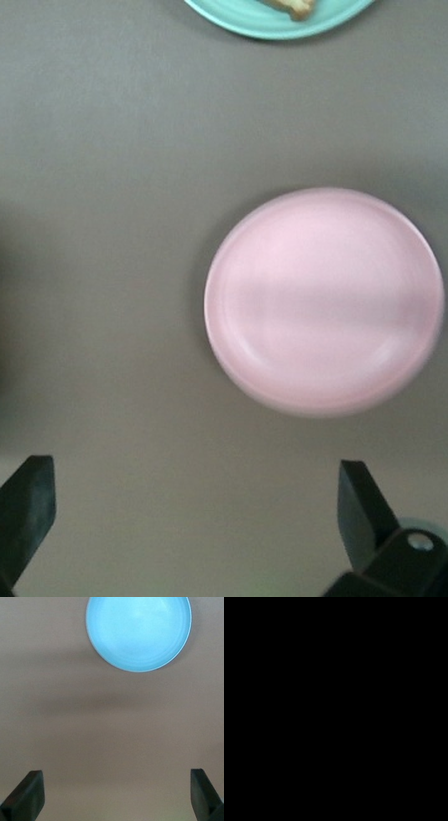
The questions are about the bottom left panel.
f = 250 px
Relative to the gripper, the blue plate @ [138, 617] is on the right.
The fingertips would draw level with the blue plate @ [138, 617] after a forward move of 34 cm.
